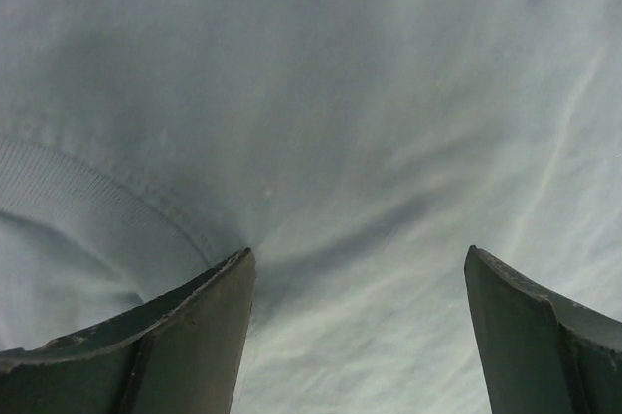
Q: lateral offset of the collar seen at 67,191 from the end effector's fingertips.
Approximately 83 mm to the left.
